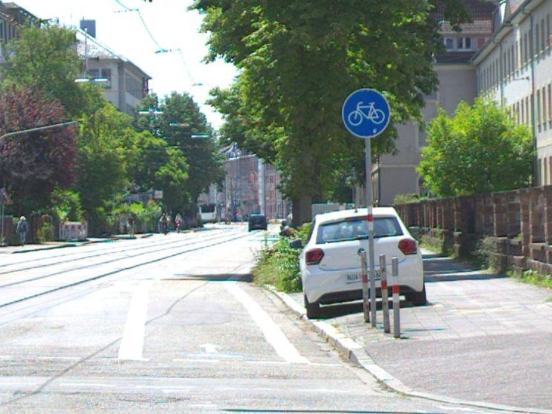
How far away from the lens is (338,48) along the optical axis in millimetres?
52782

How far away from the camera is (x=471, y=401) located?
21166mm

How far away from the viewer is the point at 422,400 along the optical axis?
69.4ft

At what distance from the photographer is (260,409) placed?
19925 millimetres

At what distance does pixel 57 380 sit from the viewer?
22.9m

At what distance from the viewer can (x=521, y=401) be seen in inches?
823

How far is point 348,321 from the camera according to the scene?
34.4 meters

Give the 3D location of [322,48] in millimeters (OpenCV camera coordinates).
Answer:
(958, -3249, 52827)

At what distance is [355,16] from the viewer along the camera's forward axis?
2012 inches

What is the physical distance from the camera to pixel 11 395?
20947 millimetres

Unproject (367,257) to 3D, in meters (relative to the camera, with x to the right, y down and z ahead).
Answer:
(1.26, 0.69, 35.51)
